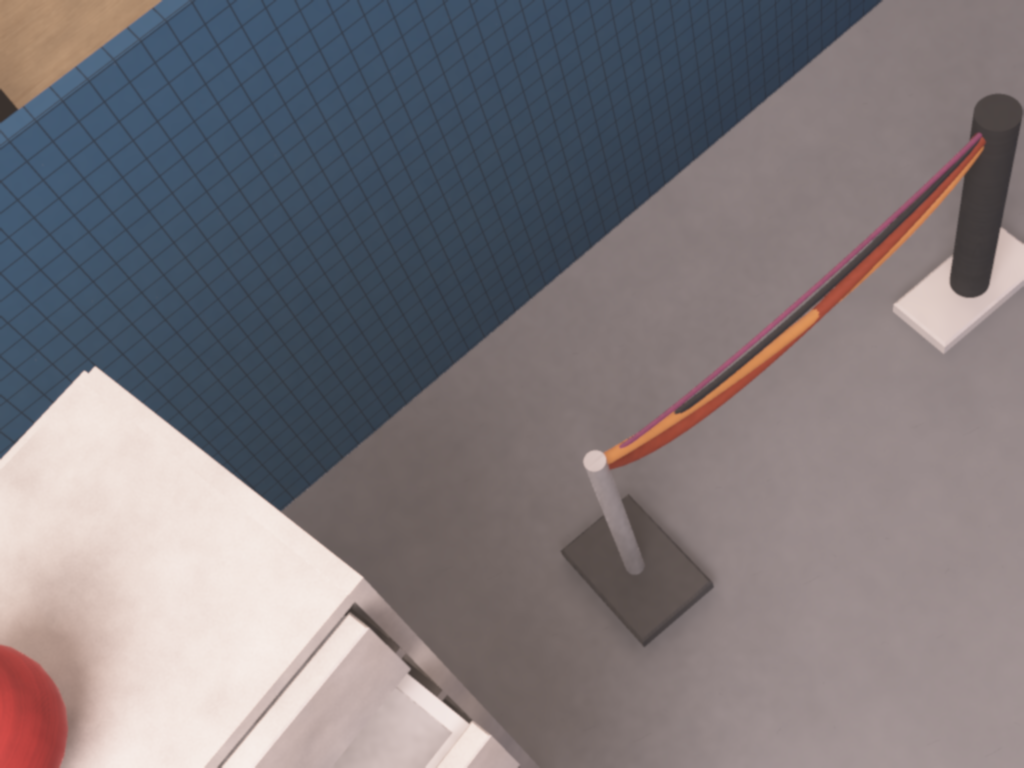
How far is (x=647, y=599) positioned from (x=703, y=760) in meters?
0.118

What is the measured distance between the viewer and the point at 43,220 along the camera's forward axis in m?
1.057

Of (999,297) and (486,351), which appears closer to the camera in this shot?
(999,297)

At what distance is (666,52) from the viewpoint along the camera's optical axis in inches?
57.65

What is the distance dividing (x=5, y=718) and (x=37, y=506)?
135mm

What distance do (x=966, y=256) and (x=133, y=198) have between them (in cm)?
64.8

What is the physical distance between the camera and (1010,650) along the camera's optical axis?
0.927 meters

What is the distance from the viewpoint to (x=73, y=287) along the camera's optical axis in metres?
1.122

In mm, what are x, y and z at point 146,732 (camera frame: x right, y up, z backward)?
(-155, -148, -579)

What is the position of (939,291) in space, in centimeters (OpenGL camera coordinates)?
(32.6, 7.1, -104.1)

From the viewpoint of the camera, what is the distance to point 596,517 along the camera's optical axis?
1032 mm

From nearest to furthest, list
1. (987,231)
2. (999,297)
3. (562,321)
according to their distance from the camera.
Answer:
(987,231), (999,297), (562,321)

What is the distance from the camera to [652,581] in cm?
98.5

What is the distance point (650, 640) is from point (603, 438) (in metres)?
0.167

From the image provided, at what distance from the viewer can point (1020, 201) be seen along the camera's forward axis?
107.9 cm

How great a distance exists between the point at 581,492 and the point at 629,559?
97 millimetres

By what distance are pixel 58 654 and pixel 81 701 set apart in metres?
0.026

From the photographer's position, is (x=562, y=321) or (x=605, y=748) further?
(x=562, y=321)

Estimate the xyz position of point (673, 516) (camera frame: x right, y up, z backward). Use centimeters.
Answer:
(12.1, -9.9, -102.0)

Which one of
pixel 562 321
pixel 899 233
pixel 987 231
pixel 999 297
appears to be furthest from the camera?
pixel 562 321

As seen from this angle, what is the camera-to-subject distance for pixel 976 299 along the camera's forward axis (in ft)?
3.386

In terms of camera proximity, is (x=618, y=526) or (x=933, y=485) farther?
(x=933, y=485)

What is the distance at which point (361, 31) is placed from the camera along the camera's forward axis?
1.149m
